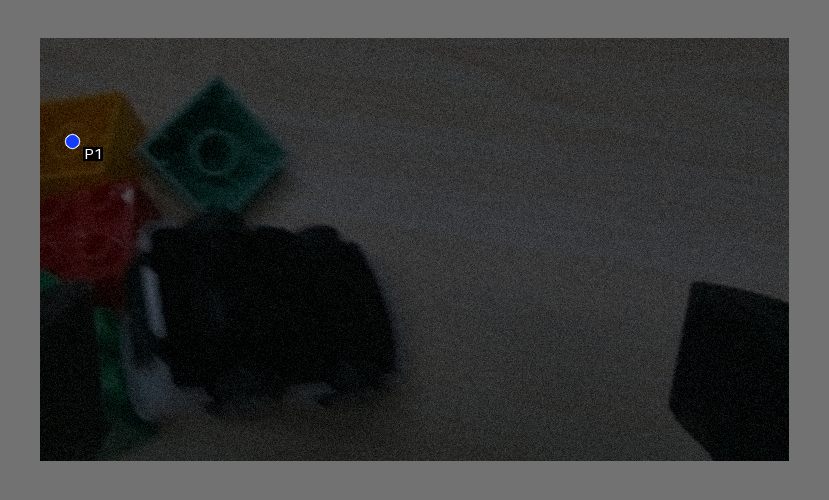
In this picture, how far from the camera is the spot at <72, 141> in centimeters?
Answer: Roughly 19.6 centimetres.
